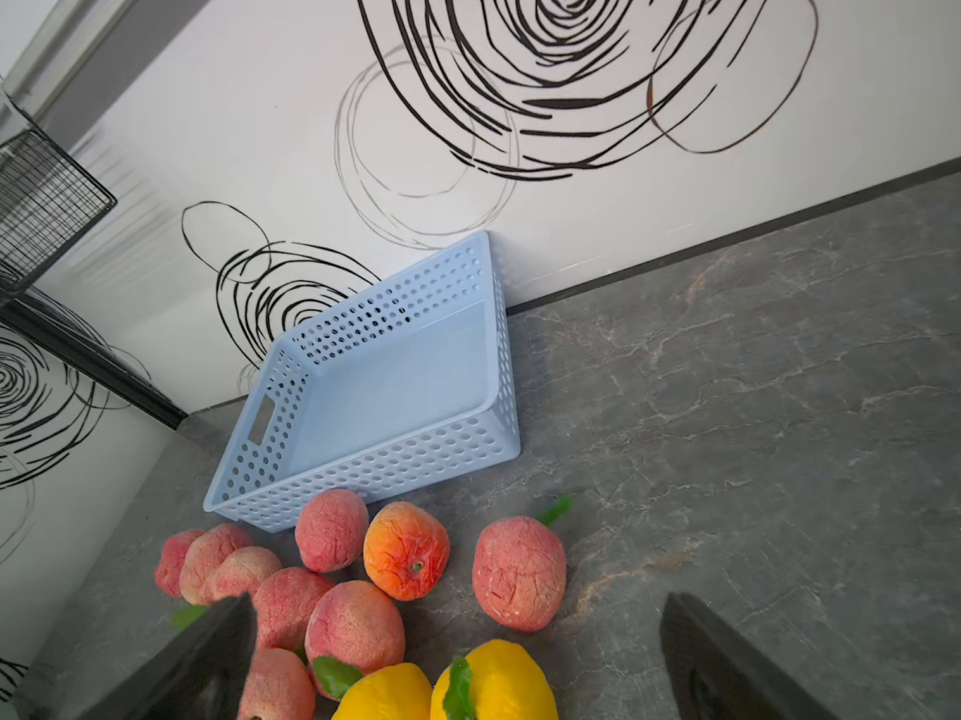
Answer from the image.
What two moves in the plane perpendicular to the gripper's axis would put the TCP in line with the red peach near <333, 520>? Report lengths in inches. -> Go 4.3 in left and 7.3 in down.
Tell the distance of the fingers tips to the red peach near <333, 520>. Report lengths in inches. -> The red peach near <333, 520> is 11.9 in away.
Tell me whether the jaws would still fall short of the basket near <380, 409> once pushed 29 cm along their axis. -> Yes
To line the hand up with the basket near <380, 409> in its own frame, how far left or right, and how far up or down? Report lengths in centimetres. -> Move the gripper 9.9 cm left and 18.4 cm down.
